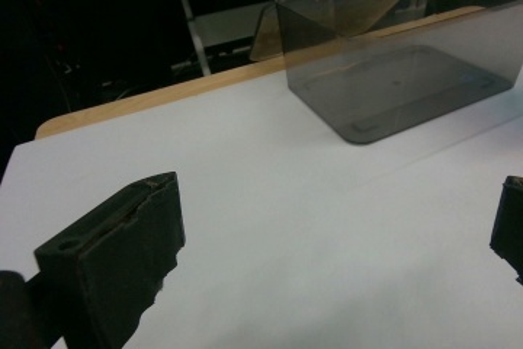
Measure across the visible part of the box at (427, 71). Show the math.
Physical size ≈ 25.2 cm
Endpoints: (286, 71), (517, 71)
Size in pixels = 517 - 286 = 231 px
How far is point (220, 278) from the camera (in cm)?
20.7
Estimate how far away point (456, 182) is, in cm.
25.5
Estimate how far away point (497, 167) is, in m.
0.26
